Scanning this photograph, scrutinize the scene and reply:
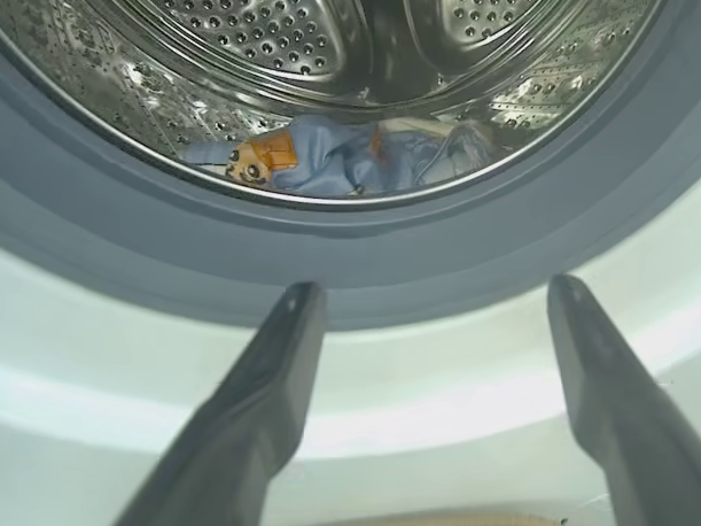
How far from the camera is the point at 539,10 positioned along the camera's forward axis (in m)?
0.457

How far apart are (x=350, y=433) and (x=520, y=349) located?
0.095m

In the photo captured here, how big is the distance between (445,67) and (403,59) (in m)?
0.040

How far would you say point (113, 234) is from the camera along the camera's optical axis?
226 mm

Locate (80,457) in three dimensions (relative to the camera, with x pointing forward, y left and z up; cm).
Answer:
(28.6, 11.9, -8.6)

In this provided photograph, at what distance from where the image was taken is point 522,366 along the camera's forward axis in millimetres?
286

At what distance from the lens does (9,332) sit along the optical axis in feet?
0.792

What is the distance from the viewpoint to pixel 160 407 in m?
0.282

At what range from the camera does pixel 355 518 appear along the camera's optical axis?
36.2 centimetres

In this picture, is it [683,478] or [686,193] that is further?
[686,193]

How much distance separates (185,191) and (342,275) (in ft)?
0.255

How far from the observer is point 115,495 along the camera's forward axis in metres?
0.317

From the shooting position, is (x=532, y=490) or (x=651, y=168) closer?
(x=651, y=168)

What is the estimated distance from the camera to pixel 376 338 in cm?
26.8

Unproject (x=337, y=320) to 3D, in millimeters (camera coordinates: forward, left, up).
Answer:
(258, 5, -25)

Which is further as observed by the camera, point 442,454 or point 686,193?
point 442,454

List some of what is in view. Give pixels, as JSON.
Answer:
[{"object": "clothes", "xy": [336, 159]}]
